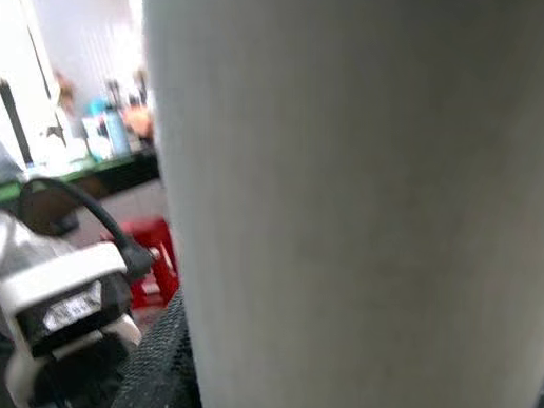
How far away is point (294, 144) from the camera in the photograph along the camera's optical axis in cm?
4.8

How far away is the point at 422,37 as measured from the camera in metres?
0.044

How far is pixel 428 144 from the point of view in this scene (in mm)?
46

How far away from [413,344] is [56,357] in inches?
7.43

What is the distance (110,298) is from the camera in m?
0.194

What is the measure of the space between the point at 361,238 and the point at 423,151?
1.2 centimetres

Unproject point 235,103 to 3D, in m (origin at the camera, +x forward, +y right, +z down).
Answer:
(0.048, -0.004, -0.011)

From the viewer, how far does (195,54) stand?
4.8cm

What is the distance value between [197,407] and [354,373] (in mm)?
26

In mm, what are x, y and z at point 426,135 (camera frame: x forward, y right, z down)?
(46, 17, -7)

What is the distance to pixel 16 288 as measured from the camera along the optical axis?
189mm

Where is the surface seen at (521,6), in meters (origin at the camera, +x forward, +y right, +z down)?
(0.043, 0.026, -0.020)

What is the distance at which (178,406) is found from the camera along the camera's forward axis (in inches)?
2.50

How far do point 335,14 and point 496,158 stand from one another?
0.077ft

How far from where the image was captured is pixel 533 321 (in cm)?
5.2

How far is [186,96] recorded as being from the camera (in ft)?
0.163
